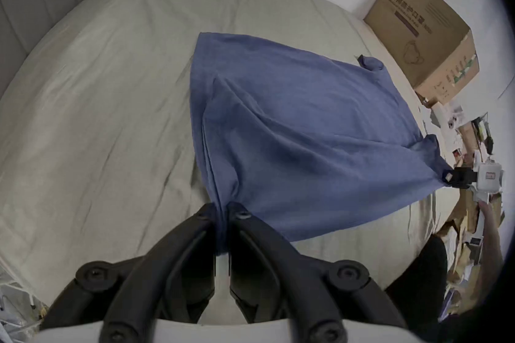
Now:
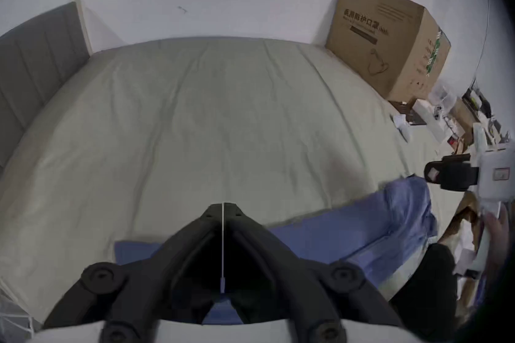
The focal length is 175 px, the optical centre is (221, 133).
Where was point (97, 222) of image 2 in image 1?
[136, 162]
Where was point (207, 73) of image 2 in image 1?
[262, 8]
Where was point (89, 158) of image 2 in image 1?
[121, 76]
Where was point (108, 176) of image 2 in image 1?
[151, 98]
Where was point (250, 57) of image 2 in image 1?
[301, 5]
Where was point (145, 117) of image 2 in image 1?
[198, 36]
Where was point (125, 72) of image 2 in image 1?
out of view
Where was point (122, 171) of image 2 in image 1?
[173, 93]
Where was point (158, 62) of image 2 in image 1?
out of view
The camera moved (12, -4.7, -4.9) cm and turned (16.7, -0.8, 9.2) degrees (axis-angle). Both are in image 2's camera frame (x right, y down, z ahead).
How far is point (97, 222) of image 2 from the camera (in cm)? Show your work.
Same point in image 1: (136, 162)
Lens distortion: too large to triangulate
Depth ≈ 21.9 cm
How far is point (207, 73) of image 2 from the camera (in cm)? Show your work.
Same point in image 1: (262, 8)
Lens distortion: too large to triangulate
Depth ≈ 54.9 cm
